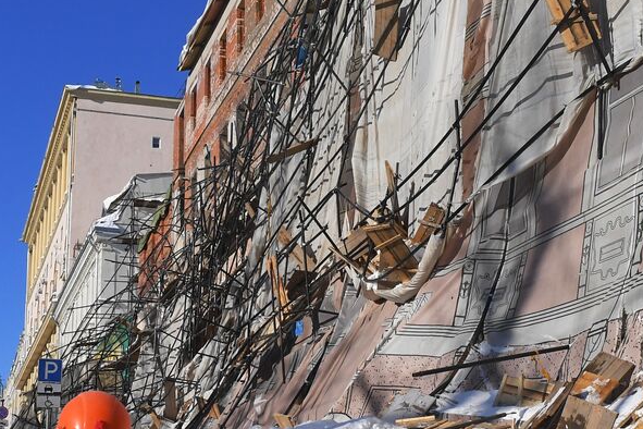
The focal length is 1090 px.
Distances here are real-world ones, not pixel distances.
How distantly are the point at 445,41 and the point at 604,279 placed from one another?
4172mm

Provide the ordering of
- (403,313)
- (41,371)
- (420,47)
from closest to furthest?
(403,313)
(420,47)
(41,371)

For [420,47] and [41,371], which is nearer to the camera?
[420,47]

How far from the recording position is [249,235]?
64.5 ft

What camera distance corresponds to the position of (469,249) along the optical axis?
11.1 meters

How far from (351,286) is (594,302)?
16.0ft

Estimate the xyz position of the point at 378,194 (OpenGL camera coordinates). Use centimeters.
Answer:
(75, 26, -1442)

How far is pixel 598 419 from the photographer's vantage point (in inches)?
284

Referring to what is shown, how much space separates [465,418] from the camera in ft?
28.2

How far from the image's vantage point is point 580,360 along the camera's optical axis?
30.3ft

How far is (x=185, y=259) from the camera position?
22.7 metres

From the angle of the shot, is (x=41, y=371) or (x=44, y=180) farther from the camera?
(x=44, y=180)

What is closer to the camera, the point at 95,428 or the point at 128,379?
the point at 95,428

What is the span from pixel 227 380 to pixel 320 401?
4.43m

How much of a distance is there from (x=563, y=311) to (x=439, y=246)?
1937 mm

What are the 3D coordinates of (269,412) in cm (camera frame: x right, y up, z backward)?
(-66, -251, -1368)

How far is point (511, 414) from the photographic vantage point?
8.70 meters

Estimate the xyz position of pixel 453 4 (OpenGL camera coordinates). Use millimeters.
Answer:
(1528, 2410, -12837)

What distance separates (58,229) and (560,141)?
62.1m

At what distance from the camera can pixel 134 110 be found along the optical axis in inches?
2554

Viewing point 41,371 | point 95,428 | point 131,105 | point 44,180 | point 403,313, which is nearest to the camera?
point 95,428

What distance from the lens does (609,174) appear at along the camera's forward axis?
9.84 meters

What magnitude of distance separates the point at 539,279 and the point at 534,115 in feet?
5.65
